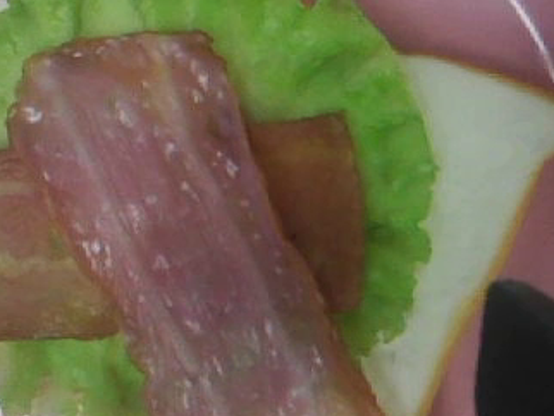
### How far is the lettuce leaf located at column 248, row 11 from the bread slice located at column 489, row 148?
My estimate is 0.058 m.

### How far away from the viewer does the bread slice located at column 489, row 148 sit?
Around 0.184 m.

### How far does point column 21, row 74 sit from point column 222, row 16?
0.048 m or so.

